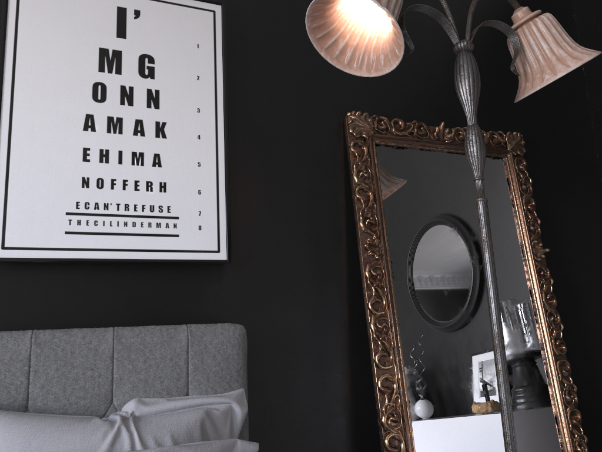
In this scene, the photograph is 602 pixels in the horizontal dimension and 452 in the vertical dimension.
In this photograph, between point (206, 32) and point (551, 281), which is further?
point (551, 281)

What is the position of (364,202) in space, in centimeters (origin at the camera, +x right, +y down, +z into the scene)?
(27, -14, 218)

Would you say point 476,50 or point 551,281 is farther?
point 476,50

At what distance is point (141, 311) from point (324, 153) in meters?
0.99

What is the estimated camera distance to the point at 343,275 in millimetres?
2149

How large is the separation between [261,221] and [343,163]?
0.47m

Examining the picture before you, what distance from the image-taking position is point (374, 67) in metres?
1.67

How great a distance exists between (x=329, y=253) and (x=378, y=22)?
35.3 inches

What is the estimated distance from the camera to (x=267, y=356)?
6.44 feet

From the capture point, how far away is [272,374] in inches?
77.0

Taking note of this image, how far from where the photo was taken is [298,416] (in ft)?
6.44

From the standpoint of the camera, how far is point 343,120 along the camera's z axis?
230 cm

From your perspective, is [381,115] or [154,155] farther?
[381,115]

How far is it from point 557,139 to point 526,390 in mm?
1366

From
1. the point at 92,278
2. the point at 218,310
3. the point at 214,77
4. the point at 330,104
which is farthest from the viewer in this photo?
the point at 330,104

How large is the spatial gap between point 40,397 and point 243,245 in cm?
85

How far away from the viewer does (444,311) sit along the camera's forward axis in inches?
85.8

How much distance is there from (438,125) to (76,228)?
167 centimetres

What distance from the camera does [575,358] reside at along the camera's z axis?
253 centimetres

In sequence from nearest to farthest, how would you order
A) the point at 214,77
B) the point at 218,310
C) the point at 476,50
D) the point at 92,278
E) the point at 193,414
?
the point at 193,414 → the point at 92,278 → the point at 218,310 → the point at 214,77 → the point at 476,50

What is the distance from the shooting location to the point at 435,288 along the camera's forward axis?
2196 millimetres

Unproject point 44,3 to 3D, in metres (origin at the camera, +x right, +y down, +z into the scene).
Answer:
(-0.92, -0.83, 1.86)

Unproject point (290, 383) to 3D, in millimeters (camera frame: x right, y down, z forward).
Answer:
(-39, 557, 1976)
